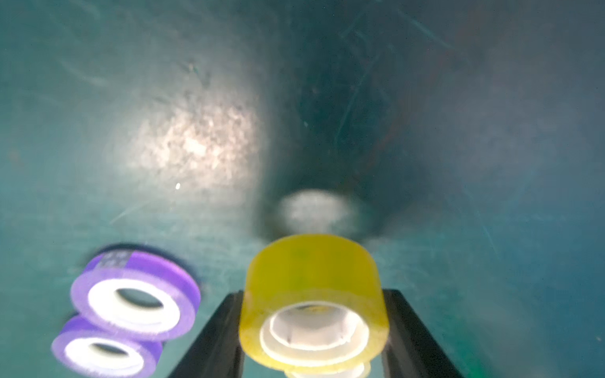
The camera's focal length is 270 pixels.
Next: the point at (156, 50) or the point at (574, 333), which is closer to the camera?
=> the point at (156, 50)
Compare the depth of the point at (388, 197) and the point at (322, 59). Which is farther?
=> the point at (388, 197)
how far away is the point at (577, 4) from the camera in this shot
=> approximately 0.066m
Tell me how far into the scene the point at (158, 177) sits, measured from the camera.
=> approximately 0.096m
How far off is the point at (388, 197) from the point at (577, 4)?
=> approximately 0.071m
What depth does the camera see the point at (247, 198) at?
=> approximately 0.101m
